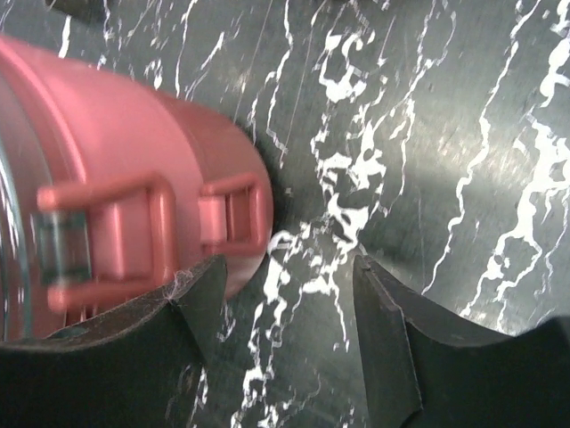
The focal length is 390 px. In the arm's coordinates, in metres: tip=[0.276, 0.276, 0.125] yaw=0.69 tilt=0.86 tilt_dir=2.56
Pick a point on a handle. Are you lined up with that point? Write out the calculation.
Handle: pixel (68, 196)
Going straight down, the gripper lands at: (345, 235)
Error right in the image ~ -0.038 m
Error up in the image ~ 0.026 m
Image right, in the arm's axes = (cos(yaw), sin(yaw)) = (cos(0.69), sin(0.69)) = (0.771, 0.637)
Image up, in the arm's axes = (-sin(yaw), cos(yaw)) = (-0.637, 0.771)
Move = error right * image right + error up * image up = -0.038 * (0.771, 0.637) + 0.026 * (-0.637, 0.771) = (-0.046, -0.004) m
New position = tip + move = (0.276, 0.276) + (-0.046, -0.004) = (0.230, 0.272) m
Distance to move = sqrt((-0.046)**2 + (-0.004)**2) = 0.046 m
Lined up (within 0.02 m)? 0.046 >= 0.02, so no
